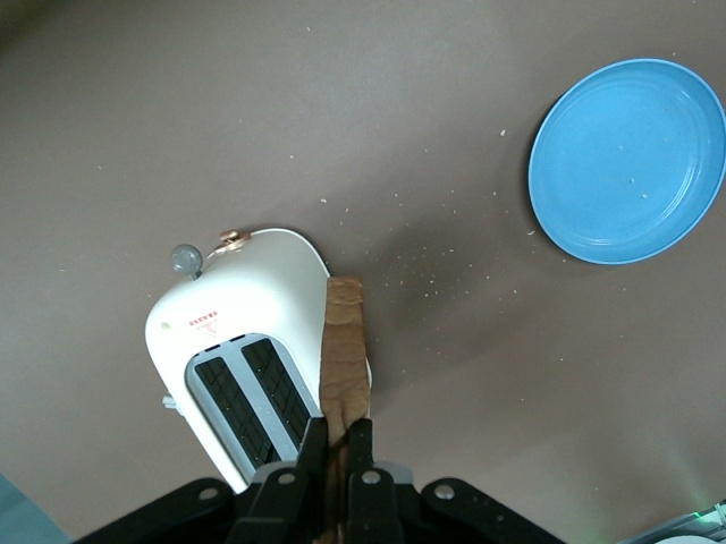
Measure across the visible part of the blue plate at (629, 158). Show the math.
Actual size ≈ 19.9 cm
Edges: (627, 61), (627, 262)
Size in the image = 262 - 61 = 201 px
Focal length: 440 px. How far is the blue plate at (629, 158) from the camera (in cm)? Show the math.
Distance from the camera = focal length · actual size / size in the image = 440 · 19.9 / 201 = 43.6 cm
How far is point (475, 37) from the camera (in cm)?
42.2
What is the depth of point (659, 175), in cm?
45.3
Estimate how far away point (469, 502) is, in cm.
10.5
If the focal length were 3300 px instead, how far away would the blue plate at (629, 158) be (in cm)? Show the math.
Distance from the camera = focal length · actual size / size in the image = 3300 · 19.9 / 201 = 326.7 cm
